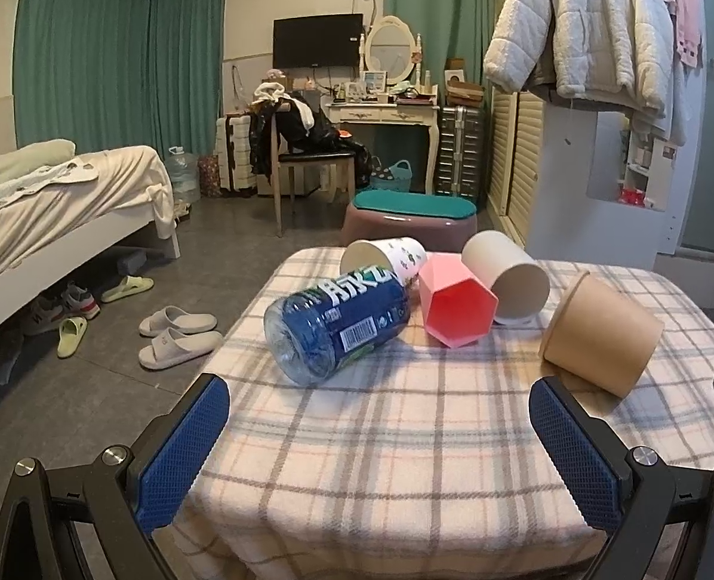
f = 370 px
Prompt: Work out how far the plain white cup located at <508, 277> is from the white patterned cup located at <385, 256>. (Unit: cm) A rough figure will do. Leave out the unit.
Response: 12

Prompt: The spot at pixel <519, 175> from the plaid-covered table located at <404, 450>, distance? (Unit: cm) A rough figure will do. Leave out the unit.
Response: 177

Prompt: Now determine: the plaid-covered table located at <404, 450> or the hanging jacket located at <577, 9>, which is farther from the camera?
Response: hanging jacket

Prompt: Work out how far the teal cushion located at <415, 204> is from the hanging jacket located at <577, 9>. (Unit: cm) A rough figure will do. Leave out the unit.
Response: 80

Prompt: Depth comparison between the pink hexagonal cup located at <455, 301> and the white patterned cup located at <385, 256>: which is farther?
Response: white patterned cup

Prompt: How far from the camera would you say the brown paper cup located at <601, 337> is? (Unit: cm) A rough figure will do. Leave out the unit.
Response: 23

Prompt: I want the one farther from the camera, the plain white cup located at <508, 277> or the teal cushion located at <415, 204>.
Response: teal cushion

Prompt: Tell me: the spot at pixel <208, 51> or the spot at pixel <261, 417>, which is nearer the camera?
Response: spot at pixel <261, 417>

